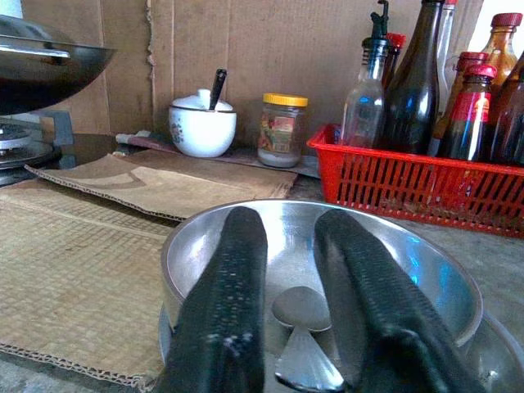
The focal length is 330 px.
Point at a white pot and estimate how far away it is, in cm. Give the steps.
Pixel: (202, 133)
Edges: (203, 89), (203, 157)
Apparent size = 157 - 89 = 68 px
Real size: about 11.6 cm
Depth = focal length * real size / apparent size = 330 * 11.6 / 68 = 56.3 cm
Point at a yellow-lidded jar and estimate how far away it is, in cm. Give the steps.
Pixel: (282, 119)
Edges: (278, 166), (286, 94)
Apparent size = sqrt((286 - 278)^2 + (166 - 94)^2) = 72 px
Real size: about 11.3 cm
Depth = focal length * real size / apparent size = 330 * 11.3 / 72 = 51.8 cm
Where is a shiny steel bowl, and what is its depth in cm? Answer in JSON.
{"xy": [444, 282], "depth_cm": 16.9}
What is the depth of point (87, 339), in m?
0.17
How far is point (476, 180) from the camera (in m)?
0.35
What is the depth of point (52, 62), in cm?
33.6
